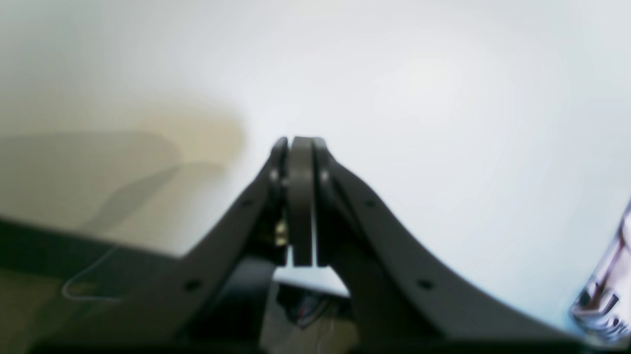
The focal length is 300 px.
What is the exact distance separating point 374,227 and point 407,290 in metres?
0.019

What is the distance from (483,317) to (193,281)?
0.052 meters

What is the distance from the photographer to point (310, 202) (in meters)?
0.092

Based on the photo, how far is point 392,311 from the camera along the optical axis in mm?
62

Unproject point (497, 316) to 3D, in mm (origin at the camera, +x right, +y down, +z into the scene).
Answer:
(31, 24, 52)

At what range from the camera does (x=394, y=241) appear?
0.069 meters

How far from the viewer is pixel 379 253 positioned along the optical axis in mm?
65

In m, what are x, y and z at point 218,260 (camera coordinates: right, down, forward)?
(-0.020, 0.017, 0.062)

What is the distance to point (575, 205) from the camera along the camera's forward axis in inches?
13.88

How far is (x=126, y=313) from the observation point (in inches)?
1.92

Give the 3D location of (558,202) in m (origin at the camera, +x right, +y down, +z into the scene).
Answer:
(0.268, 0.028, 0.344)

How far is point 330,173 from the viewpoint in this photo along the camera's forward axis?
0.095m

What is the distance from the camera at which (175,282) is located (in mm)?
57

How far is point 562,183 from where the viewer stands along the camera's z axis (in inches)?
13.51
